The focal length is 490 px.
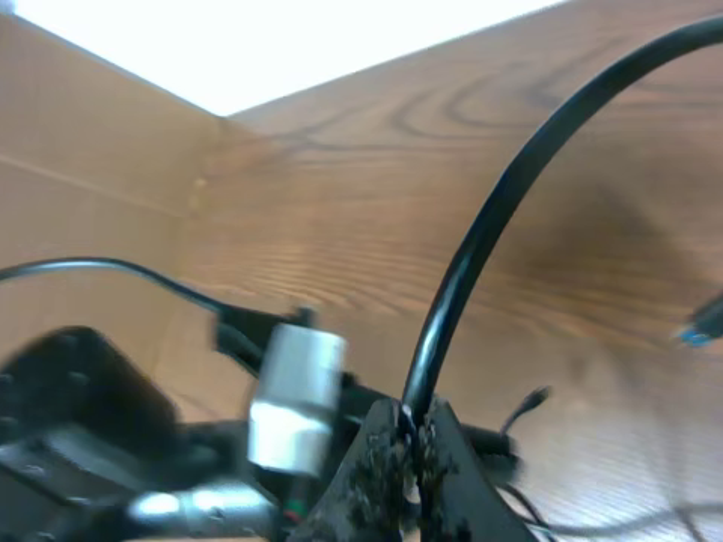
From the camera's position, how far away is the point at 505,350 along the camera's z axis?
1.479ft

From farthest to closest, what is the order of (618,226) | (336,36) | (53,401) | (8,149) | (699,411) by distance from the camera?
(8,149)
(336,36)
(618,226)
(699,411)
(53,401)

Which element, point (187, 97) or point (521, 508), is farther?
point (187, 97)

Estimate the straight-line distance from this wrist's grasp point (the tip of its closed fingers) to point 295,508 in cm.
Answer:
14.3

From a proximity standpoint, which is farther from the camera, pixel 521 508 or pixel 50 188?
pixel 50 188

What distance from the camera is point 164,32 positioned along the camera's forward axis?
0.74 m

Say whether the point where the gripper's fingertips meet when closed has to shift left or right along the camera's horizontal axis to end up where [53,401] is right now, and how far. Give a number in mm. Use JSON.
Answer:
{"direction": "left", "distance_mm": 126}

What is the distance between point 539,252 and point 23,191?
797 millimetres

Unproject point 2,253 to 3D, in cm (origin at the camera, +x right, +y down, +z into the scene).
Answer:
(-55.7, -2.7, 80.0)

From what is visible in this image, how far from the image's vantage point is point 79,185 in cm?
86.1

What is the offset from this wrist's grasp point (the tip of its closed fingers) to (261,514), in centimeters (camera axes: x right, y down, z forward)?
(-5.1, 7.5, 12.8)

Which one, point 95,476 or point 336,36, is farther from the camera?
point 336,36

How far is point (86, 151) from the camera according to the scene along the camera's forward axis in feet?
2.83

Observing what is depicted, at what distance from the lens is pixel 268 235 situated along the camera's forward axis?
2.576 ft

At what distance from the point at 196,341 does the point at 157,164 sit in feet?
1.13

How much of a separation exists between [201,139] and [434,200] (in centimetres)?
62.5

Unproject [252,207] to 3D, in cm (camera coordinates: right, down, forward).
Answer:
(-18.2, -10.8, 84.2)

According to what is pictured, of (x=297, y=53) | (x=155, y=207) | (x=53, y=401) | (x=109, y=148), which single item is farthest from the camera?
(x=155, y=207)

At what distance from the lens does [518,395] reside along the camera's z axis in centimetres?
43.1

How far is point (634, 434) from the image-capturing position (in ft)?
1.17

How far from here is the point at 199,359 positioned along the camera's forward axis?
85.0 centimetres

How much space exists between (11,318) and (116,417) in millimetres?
763

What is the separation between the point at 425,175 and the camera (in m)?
0.57

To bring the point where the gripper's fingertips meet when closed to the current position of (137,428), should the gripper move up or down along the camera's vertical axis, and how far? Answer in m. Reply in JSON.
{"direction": "down", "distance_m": 0.032}

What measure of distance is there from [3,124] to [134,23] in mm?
258

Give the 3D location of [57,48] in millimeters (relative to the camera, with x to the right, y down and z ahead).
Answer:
(-486, -358, 819)

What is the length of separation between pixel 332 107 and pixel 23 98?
1.592 ft
